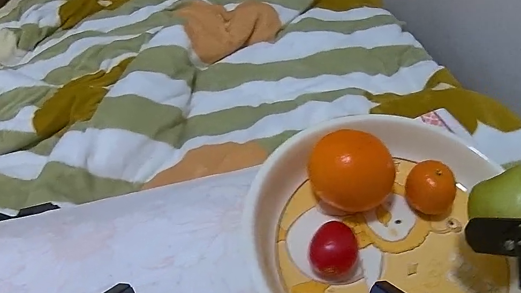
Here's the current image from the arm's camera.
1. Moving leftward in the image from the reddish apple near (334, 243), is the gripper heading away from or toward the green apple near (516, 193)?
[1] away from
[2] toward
1
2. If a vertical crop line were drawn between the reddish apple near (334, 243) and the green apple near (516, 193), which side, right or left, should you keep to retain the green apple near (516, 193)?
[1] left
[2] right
2
